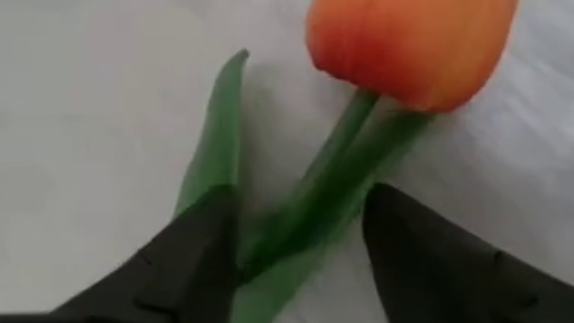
(1) I'd like to know the distance between the surface at (457, 192) and the surface at (21, 146).
A. 61 mm B. 104 mm
Solution: B
(2) What's the distance from my viewpoint to the surface at (457, 192)?
A. 16 mm B. 29 mm C. 56 mm D. 106 mm
Solution: D
(3) Tell me the distance between the surface at (320, 268) and the surface at (364, 228). Give it in mm. No need to be exact.
Solution: 12 mm
(4) Of the surface at (21, 146) and the surface at (378, 247), which is a longer way from the camera?
A. the surface at (21, 146) B. the surface at (378, 247)
Solution: A
(5) The surface at (320, 268) — depth?
A. 53 mm B. 106 mm
Solution: B
(6) Find the distance between the surface at (109, 151) and the camera.
A. 55 mm B. 121 mm
Solution: B
(7) If I'm looking through this camera, how far away is the surface at (460, 217)?
A. 52 mm B. 106 mm C. 219 mm D. 451 mm
Solution: B
